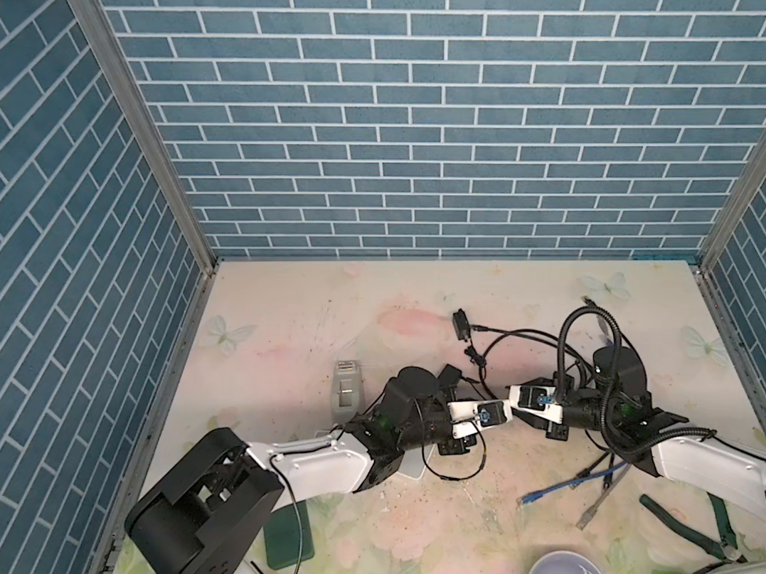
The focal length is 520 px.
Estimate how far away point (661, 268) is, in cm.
125.1
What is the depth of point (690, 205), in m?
1.168
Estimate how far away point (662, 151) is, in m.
1.057
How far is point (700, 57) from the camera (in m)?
0.913
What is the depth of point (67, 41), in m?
0.813
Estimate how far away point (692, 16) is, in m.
0.864
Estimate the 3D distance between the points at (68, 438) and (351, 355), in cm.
48.7
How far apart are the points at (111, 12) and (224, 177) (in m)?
0.332
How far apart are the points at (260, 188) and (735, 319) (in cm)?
109.3
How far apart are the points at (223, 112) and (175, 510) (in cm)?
78.0
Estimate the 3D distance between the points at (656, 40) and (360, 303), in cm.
75.5
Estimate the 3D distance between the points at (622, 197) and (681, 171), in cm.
12.4
